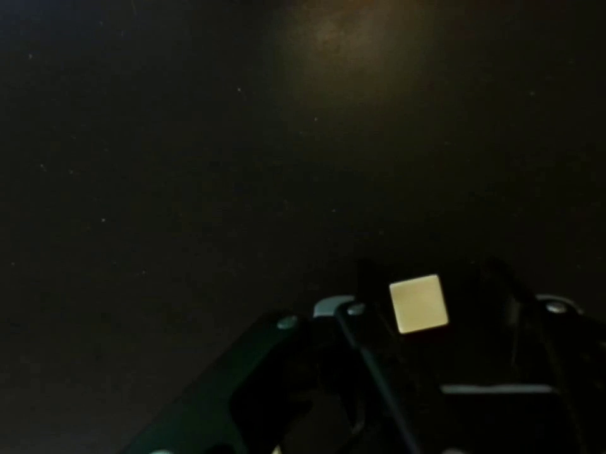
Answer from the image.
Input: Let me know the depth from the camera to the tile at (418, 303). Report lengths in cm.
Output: 17.2 cm.
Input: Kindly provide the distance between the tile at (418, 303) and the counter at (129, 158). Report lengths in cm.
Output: 12.8 cm.
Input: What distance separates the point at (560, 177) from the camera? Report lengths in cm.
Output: 17.1 cm.
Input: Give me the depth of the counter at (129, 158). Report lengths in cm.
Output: 19.4 cm.
